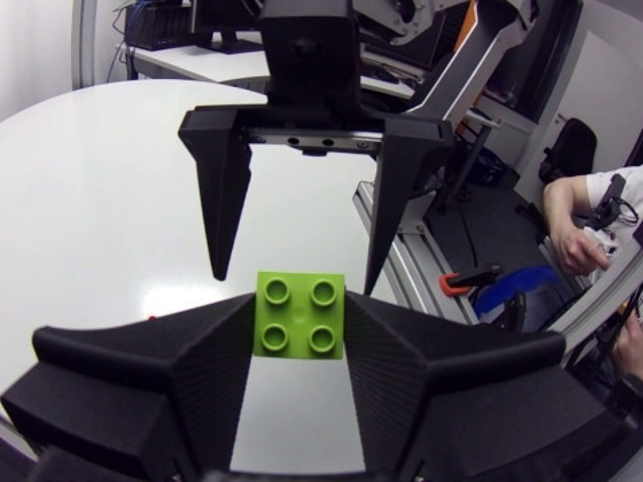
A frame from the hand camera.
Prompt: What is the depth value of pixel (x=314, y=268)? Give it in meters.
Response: 0.373 m

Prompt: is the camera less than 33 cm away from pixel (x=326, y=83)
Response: yes

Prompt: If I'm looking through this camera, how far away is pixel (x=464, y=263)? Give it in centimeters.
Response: 168.3 cm

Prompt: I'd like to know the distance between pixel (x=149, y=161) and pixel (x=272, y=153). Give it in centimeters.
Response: 22.4 cm

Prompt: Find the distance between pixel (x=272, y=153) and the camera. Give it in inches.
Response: 21.3 in

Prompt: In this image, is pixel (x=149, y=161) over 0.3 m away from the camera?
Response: yes

